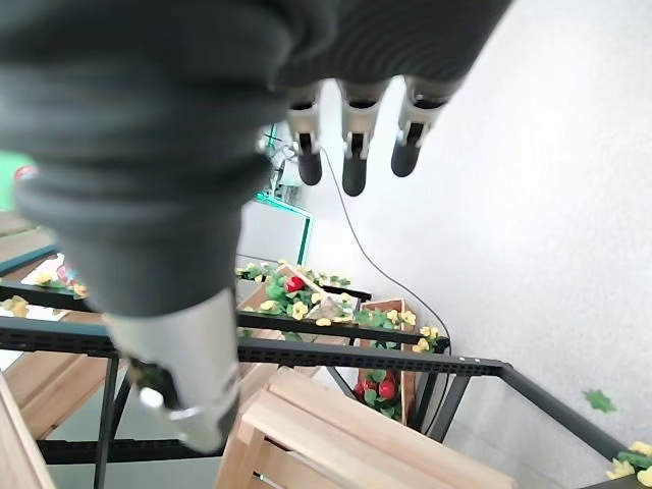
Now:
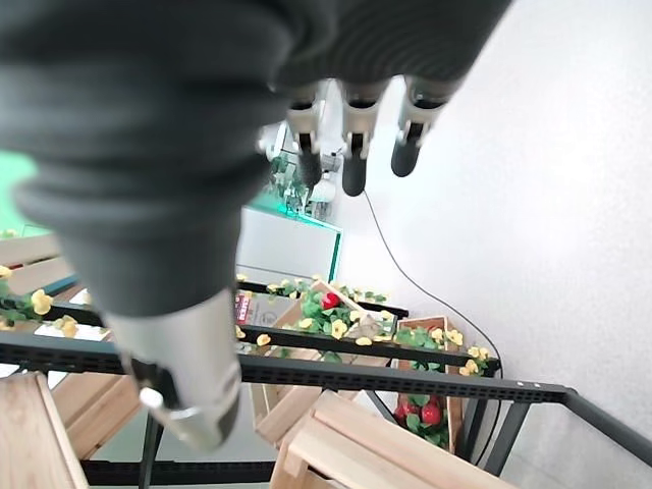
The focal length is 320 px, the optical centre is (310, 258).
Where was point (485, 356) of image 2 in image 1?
[435, 335]
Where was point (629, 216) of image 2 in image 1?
[564, 208]
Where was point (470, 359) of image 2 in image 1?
[421, 337]
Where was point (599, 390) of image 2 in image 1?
[531, 365]
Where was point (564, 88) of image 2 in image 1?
[517, 85]
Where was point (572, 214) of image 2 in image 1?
[516, 205]
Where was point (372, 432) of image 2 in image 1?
[323, 403]
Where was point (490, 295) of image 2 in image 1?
[443, 280]
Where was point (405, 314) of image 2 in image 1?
[368, 297]
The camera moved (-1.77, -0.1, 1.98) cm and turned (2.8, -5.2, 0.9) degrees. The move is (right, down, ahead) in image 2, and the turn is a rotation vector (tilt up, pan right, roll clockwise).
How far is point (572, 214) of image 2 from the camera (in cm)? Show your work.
In image 1: (516, 205)
Lens distortion: small
Without the rotation = (516, 205) rotated by (-2.8, 5.2, -0.9) degrees = (557, 214)
Disparity in x = 557 - 572 = -15 px
Pixels from centre = 557 - 310 = 247 px
Depth = (focal length × move right - pixels from centre × move ahead) / disparity = (320 × (-1.77) - 247 × 1.98) / (-15) = (-566.4 - 489.06) / (-15) = -1055.46 / (-15) = 70.4 cm
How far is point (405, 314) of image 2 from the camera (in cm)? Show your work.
In image 1: (368, 297)
Lens distortion: small
Without the rotation = (368, 297) rotated by (-2.8, 5.2, -0.9) degrees = (400, 313)
Disparity in x = 400 - 405 = -5 px, too small to triangulate
Estimated depth ≈ 115.8 cm
